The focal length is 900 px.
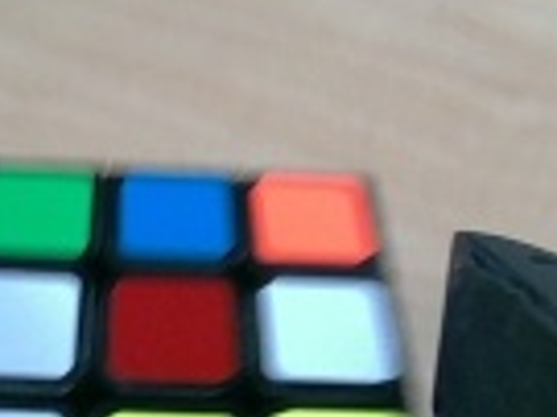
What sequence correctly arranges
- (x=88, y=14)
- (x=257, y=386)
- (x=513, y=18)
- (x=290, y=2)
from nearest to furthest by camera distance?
(x=257, y=386) → (x=513, y=18) → (x=290, y=2) → (x=88, y=14)

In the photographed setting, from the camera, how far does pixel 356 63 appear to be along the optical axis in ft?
1.073

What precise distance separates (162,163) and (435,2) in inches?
4.51

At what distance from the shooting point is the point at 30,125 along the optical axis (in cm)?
35.1

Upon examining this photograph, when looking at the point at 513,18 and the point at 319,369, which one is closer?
the point at 319,369

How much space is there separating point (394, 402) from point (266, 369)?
0.022 m

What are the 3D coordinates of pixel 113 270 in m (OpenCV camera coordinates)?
(-0.022, 0.008, 0.116)

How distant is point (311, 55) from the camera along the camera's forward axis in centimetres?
33.8

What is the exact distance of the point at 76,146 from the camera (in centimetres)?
33.5

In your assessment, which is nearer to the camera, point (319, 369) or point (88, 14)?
point (319, 369)

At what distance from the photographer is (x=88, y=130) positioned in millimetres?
340

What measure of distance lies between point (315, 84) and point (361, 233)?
0.203m

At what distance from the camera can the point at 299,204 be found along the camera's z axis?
0.424 ft

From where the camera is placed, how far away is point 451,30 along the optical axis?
32.8 cm

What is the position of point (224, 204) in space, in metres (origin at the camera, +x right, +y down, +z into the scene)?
(-0.008, -0.001, 0.127)

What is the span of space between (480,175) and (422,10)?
8.7 centimetres

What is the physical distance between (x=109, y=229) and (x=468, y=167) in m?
0.178

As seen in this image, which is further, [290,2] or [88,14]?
[88,14]

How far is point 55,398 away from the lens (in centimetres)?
10.2

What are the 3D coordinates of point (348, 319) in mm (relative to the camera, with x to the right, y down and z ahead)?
(8, 13, 108)

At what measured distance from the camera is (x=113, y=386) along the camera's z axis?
10.4cm

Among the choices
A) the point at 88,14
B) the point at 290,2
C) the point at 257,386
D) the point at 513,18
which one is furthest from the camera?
the point at 88,14
